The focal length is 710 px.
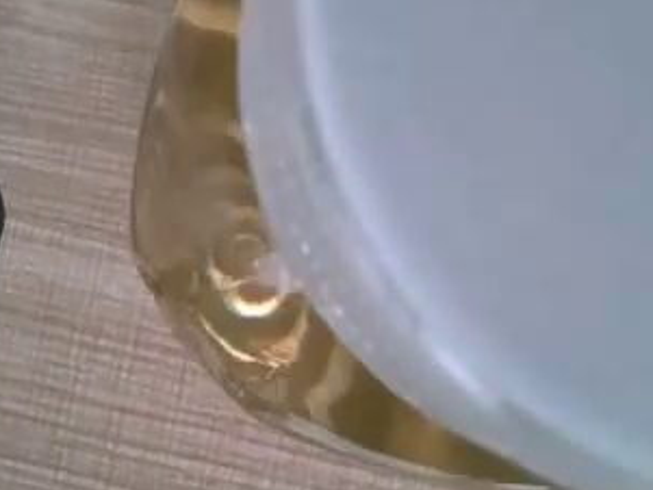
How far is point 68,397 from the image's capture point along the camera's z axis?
0.19 metres

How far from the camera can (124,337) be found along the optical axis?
19.1 centimetres

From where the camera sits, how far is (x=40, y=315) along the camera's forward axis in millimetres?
190

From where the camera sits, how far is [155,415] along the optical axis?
0.19 m

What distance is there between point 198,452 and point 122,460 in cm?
2.1

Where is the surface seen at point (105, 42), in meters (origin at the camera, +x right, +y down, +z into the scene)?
(-0.063, -0.058, 0.194)

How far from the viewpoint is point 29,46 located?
192mm

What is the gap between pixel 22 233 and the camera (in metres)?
0.19

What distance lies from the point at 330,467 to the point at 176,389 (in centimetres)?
4.7

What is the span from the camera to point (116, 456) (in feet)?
0.62

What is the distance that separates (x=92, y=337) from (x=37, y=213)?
38mm

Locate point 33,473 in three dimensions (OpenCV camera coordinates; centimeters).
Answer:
(-8.1, 6.4, 18.8)

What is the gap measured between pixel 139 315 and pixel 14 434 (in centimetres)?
4.9

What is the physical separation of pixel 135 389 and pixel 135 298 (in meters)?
0.03

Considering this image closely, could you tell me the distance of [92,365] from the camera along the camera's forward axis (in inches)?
7.50

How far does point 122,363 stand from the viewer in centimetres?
19.1

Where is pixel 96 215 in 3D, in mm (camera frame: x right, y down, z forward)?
(-64, -8, 192)
